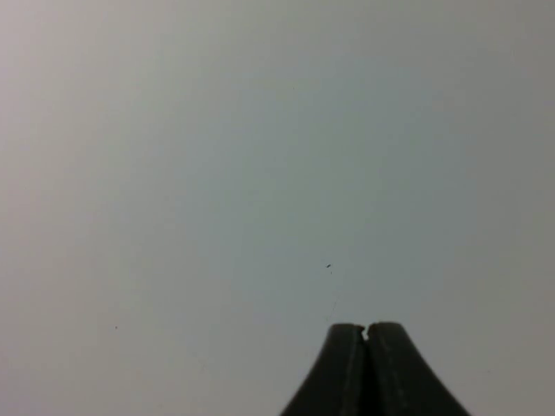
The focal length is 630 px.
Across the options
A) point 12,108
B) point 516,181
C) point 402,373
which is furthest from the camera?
point 12,108

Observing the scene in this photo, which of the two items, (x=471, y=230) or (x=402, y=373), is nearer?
(x=402, y=373)

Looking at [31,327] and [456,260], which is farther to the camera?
[31,327]

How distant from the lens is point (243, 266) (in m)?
0.601

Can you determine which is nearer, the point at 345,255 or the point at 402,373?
the point at 402,373

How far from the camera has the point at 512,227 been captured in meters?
0.525

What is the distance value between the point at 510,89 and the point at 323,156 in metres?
0.171

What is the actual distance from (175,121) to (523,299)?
351mm

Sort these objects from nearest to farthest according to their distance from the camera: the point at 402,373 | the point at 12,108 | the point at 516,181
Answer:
the point at 402,373, the point at 516,181, the point at 12,108

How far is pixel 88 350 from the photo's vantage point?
0.651 meters

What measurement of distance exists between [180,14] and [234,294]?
0.860ft

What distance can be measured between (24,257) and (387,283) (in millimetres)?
358

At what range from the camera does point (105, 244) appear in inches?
24.87

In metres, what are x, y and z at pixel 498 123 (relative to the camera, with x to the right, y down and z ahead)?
(0.187, -0.072, 0.521)

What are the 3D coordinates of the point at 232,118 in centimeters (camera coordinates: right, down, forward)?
(-4.1, -8.2, 58.5)

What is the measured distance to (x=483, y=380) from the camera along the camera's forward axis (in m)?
0.551

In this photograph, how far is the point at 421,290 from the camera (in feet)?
1.825

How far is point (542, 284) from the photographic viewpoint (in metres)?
0.524

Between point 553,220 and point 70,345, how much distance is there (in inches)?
18.69

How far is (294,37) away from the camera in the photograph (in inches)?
22.05

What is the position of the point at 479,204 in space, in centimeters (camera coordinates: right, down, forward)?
(17.4, -0.3, 53.1)

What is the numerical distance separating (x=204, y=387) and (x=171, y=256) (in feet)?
0.431

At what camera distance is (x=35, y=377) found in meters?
0.668
